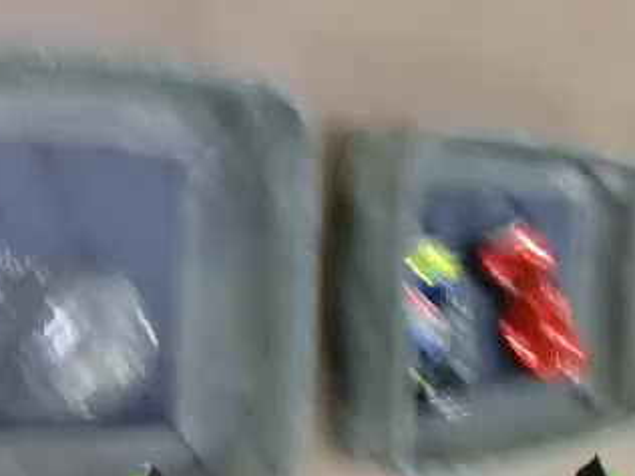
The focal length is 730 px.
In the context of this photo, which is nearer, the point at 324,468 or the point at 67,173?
the point at 67,173

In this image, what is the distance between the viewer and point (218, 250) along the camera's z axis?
430 millimetres

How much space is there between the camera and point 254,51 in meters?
0.450

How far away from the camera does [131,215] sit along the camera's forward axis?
1.334 feet

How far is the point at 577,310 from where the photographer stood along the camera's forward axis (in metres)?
0.603

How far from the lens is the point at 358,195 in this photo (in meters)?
0.448

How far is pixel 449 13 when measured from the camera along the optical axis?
533 mm

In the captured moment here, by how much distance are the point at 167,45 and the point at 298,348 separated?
0.640 feet

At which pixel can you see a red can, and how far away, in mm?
(531, 298), 526 mm

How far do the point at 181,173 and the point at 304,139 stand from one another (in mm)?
89

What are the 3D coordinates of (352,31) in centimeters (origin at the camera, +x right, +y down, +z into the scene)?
(2.4, -14.2, 48.8)

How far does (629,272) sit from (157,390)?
40.1cm

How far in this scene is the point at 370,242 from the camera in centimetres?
43.5

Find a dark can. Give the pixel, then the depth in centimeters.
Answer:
(433, 324), 47.1 centimeters

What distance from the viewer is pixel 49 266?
1.252ft

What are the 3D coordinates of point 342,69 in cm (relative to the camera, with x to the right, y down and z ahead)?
(1.7, -11.4, 48.5)

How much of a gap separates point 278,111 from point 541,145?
0.195m

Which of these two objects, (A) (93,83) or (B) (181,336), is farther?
(B) (181,336)

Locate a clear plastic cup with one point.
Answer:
[59, 332]

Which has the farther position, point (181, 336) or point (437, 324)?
point (437, 324)
